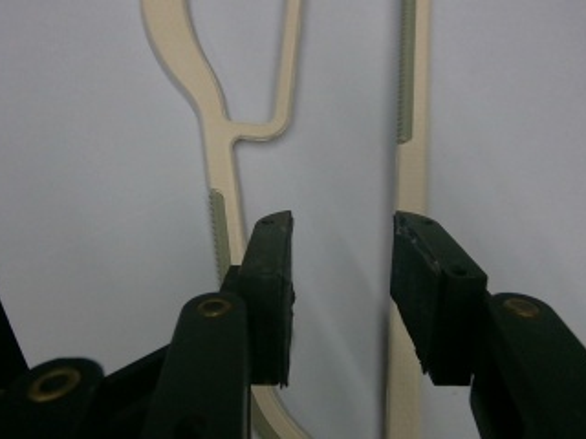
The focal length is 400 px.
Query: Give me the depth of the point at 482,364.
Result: around 6.9cm
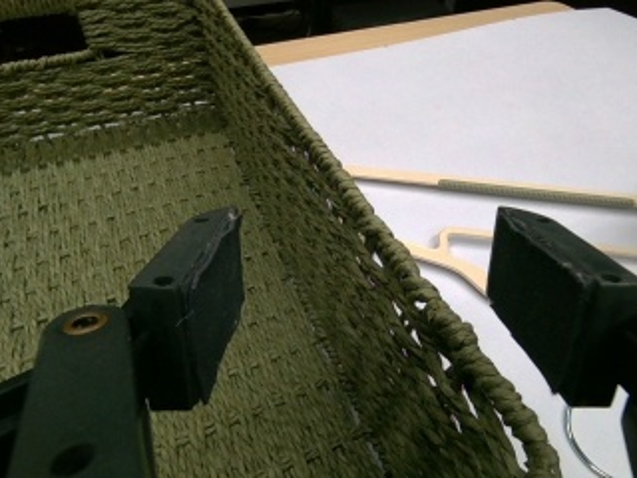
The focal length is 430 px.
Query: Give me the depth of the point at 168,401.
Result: around 7.9cm
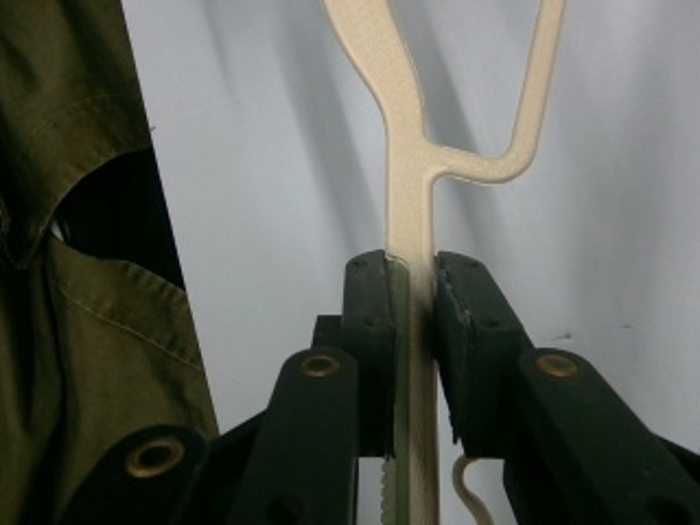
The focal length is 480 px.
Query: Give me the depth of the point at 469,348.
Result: around 7.1cm
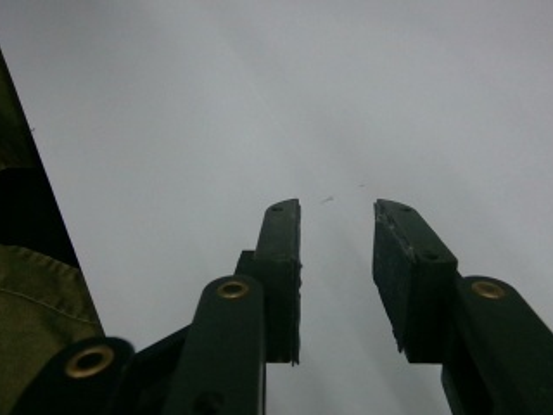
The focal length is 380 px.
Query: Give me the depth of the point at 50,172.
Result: around 21.0cm
